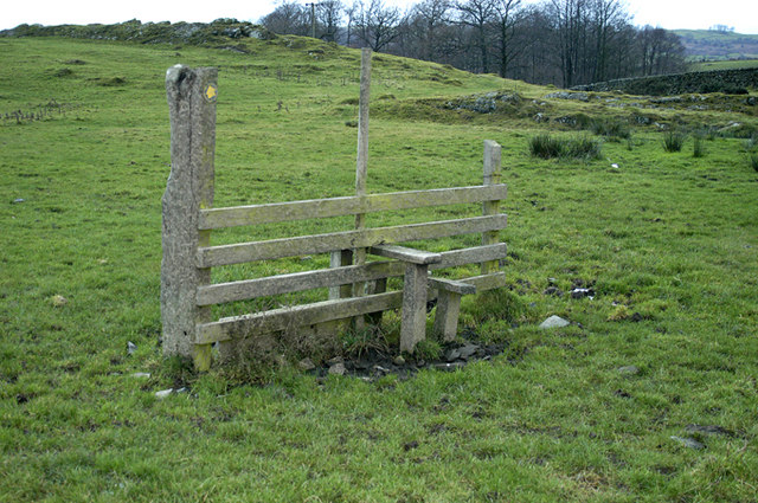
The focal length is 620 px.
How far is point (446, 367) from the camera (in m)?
6.41
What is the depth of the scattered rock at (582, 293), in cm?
869.5
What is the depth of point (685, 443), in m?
4.80
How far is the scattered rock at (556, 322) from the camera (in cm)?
763.5
